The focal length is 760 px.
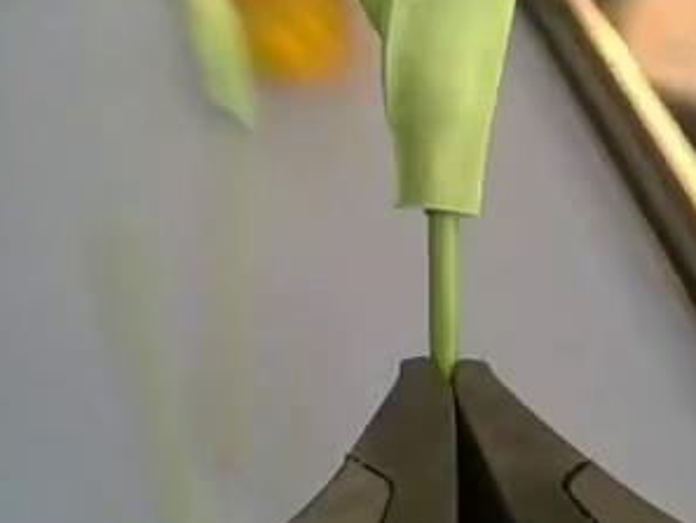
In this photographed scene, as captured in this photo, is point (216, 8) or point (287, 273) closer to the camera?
point (287, 273)

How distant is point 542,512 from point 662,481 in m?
0.268

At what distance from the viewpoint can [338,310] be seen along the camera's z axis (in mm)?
357

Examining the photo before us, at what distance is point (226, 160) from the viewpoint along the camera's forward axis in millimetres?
422

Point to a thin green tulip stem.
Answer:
[441, 289]

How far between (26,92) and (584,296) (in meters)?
0.347

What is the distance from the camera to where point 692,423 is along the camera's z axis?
1.028 feet

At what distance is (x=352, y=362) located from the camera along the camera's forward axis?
13.39 inches

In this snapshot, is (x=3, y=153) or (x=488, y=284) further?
(x=3, y=153)

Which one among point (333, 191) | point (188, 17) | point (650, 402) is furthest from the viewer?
point (188, 17)

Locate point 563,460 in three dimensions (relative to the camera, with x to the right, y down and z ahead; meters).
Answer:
(0.021, 0.019, 0.073)

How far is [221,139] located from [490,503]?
1.248ft

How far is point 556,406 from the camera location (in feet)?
1.054

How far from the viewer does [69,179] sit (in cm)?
41.9

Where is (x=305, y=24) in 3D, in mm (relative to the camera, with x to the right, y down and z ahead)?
(-23, -131, 422)

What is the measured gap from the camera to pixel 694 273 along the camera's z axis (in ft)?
1.179

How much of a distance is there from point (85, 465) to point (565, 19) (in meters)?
0.374

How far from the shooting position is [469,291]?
1.183 feet
